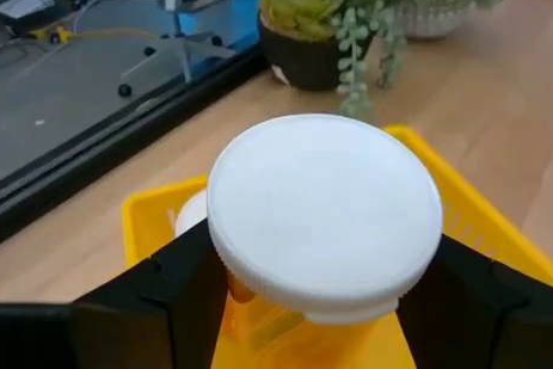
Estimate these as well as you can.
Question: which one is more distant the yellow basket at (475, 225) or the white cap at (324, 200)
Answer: The yellow basket.

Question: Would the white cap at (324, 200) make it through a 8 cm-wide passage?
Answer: Yes.

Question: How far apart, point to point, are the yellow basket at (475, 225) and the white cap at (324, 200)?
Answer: 12.8 cm.

